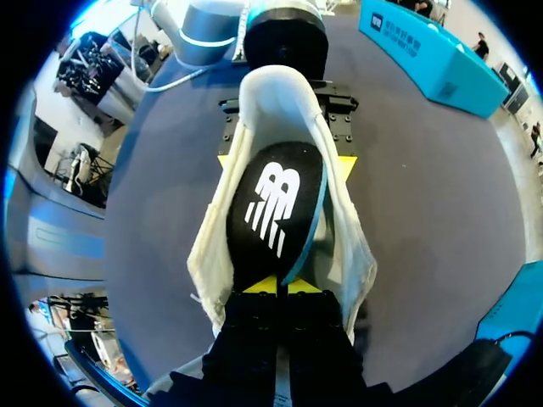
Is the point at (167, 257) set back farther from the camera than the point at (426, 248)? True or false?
True.
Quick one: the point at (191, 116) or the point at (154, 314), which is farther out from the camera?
The point at (191, 116).
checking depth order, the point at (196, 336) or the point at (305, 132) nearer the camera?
The point at (305, 132).
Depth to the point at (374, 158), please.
18.6 cm.
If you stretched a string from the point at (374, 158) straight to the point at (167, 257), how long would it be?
28.0 cm.
